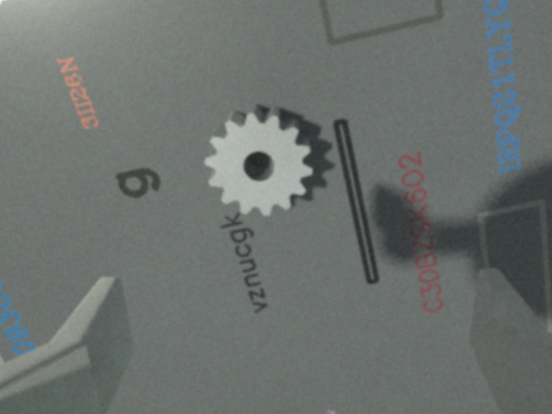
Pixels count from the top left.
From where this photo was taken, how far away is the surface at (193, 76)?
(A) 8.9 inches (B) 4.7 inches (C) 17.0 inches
(A) 8.9 inches

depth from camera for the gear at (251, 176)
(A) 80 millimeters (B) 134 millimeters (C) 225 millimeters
(C) 225 millimeters

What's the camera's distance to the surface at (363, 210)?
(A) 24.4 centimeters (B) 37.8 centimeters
(A) 24.4 centimeters

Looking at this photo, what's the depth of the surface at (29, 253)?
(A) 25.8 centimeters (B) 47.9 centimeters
(A) 25.8 centimeters

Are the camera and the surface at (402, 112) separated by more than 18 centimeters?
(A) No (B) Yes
(B) Yes

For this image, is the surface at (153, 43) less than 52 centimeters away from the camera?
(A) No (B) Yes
(B) Yes

